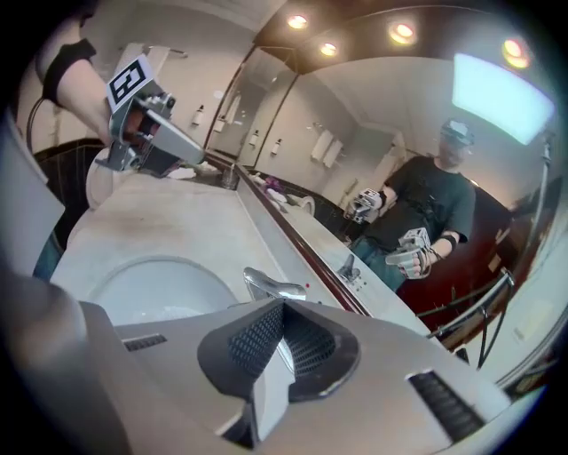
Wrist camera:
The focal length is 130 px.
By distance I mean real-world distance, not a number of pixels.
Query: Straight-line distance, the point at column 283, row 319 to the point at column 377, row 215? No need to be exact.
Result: 852 millimeters
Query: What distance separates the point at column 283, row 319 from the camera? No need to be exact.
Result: 97 millimeters
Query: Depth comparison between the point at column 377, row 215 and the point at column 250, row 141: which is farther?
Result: The point at column 250, row 141
